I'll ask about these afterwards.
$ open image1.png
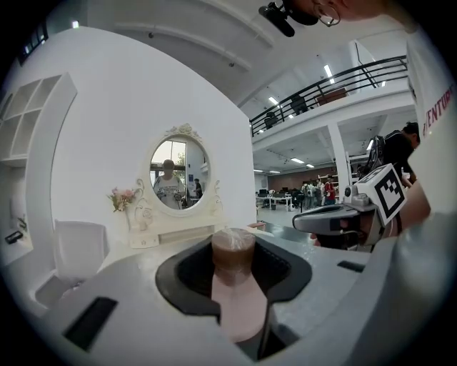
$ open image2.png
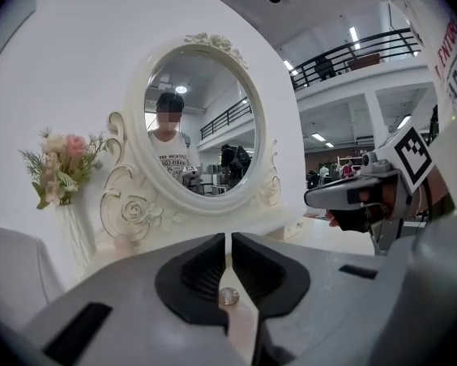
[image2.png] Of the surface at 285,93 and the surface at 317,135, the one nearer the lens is the surface at 285,93.
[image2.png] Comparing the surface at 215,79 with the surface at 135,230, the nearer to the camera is the surface at 135,230.
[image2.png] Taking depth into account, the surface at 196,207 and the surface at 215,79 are 485 millimetres apart.
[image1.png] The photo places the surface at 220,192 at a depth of 957 millimetres.
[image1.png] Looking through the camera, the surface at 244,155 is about 1230 millimetres away.
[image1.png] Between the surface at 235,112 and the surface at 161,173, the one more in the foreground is the surface at 161,173.
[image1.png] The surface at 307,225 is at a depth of 148 millimetres.
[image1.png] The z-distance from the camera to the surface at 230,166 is 1067 millimetres.
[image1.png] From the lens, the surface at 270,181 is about 6330 millimetres away.
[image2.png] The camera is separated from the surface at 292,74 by 2568 millimetres.
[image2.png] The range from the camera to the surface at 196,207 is 333 millimetres.
